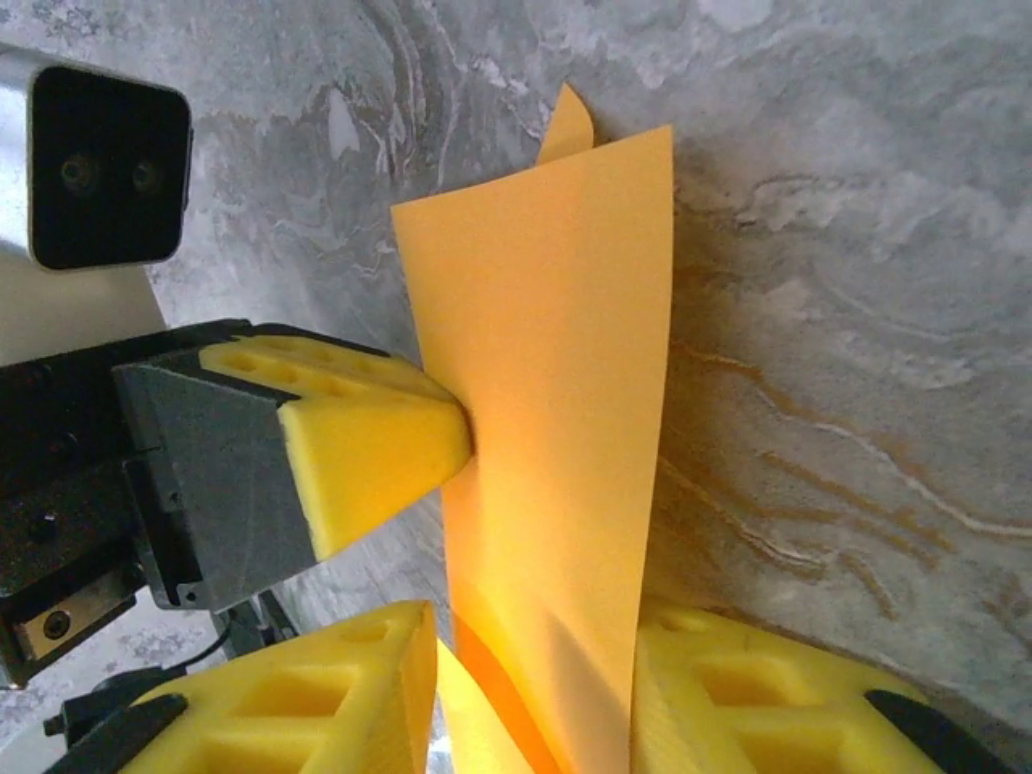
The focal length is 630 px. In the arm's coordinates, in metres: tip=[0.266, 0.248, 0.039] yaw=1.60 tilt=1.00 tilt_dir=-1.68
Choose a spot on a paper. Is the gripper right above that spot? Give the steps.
Paper: pixel (539, 266)
Spot straight below the gripper: (601, 591)
Gap right in the picture ≈ -0.021 m
Gap up in the picture ≈ 0.050 m
Picture right, in the arm's axes = (cos(yaw), sin(yaw)) = (cos(1.60), sin(1.60)) = (-0.029, 1.000)
Picture up, in the arm's axes = (-sin(yaw), cos(yaw)) = (-1.000, -0.029)
Move = gap right × picture right + gap up × picture up = -0.021 × (-0.029, 1.000) + 0.050 × (-1.000, -0.029) = (-0.049, -0.022) m
Goal = tip + move = (0.266, 0.248) + (-0.049, -0.022) = (0.217, 0.226) m
Length of the move = √((-0.049)² + (-0.022)²) = 0.054 m
Lined up (within 0.02 m)? 0.054 ≥ 0.02, so no
